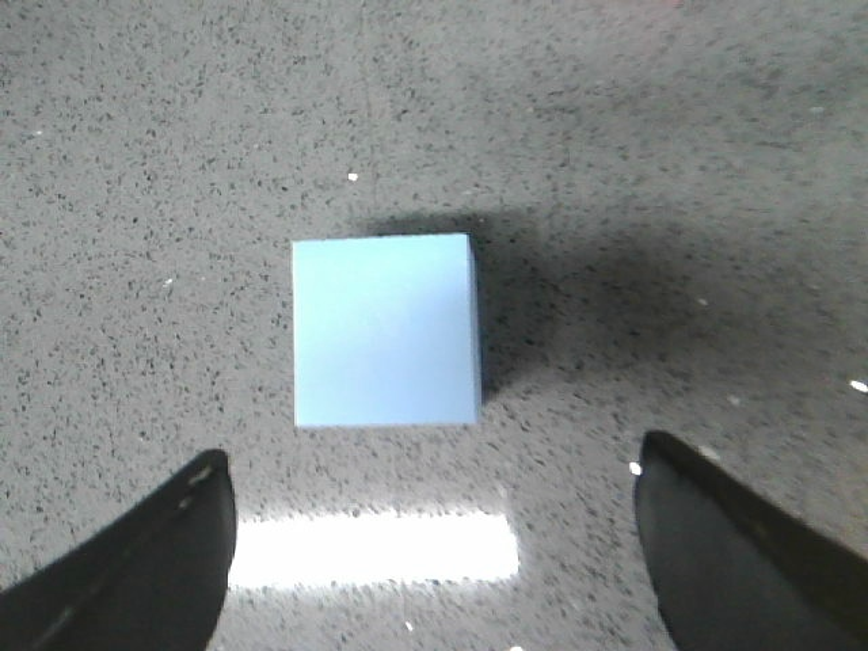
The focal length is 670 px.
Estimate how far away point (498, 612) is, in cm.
26.4
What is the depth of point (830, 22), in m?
0.268
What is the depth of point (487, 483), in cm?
26.9
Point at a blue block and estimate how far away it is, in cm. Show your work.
Location: (384, 305)
Edges: (383, 237), (388, 423)
Size in the image = sqrt((388 - 383)^2 + (423 - 237)^2) = 186 px
Real size: about 6.1 cm
Depth = focal length * real size / size in the image = 670 * 6.1 / 186 = 22.0 cm
